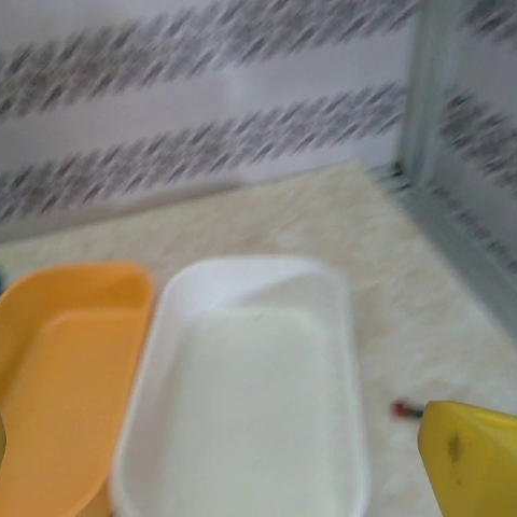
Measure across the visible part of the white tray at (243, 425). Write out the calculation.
Actual span: about 16.3 cm
Opposite edges: (136, 386), (358, 386)
Span in the image = 358 - 136 = 222 px
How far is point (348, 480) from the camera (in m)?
0.282
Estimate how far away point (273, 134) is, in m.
0.561
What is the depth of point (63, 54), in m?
0.458
